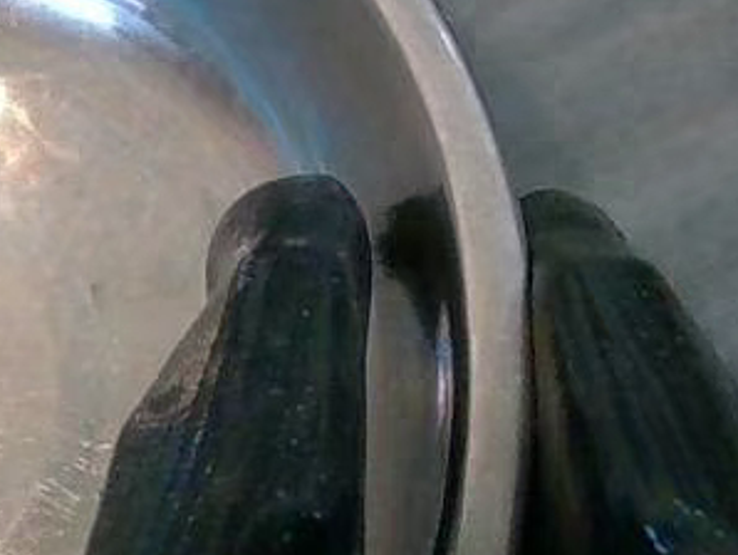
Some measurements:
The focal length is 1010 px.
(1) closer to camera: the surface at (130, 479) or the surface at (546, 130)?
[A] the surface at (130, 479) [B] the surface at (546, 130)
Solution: [A]
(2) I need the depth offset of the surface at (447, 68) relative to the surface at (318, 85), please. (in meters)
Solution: -0.024 m
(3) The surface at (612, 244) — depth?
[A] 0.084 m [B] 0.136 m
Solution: [A]
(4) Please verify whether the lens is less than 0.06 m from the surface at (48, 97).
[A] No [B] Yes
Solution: [A]
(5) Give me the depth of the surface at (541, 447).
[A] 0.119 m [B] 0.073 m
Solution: [B]
